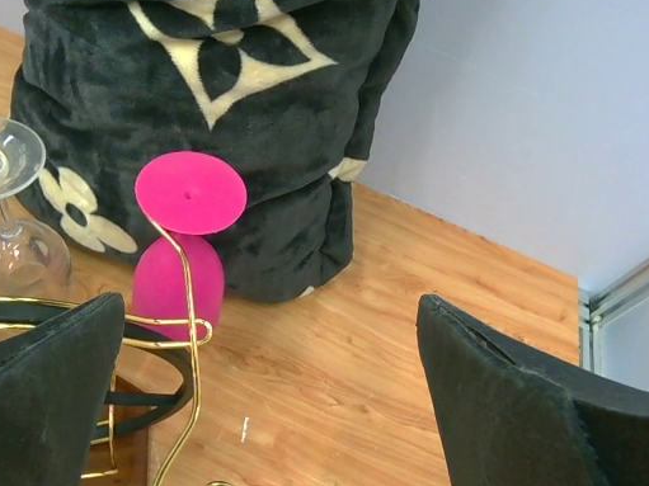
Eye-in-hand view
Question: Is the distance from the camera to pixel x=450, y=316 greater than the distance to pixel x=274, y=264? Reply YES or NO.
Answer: NO

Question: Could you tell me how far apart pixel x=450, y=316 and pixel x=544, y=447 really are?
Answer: 4.9 centimeters

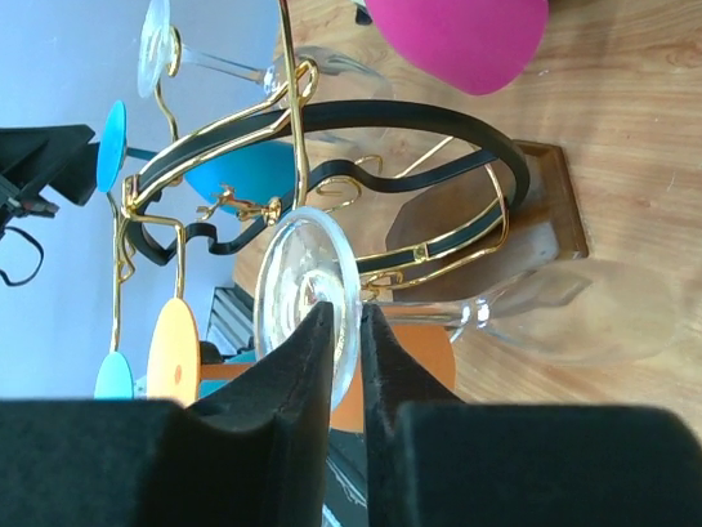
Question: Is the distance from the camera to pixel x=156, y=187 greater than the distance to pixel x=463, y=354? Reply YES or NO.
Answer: NO

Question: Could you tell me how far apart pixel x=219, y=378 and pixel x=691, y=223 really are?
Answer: 29.3 centimeters

